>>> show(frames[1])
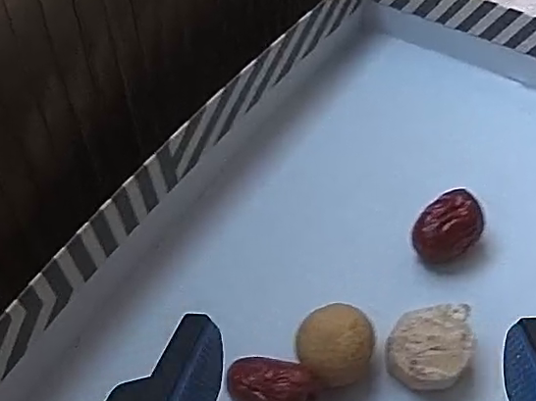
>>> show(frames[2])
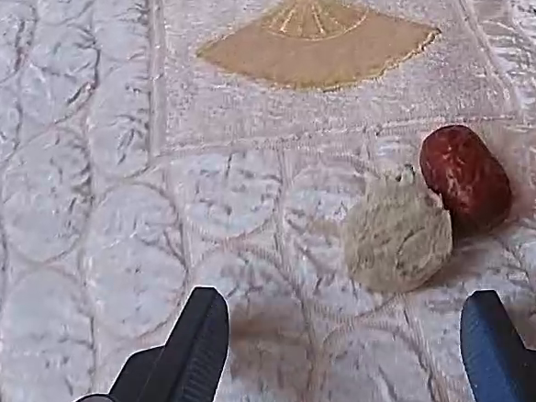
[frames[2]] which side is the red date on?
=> Right.
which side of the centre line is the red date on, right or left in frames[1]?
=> Right.
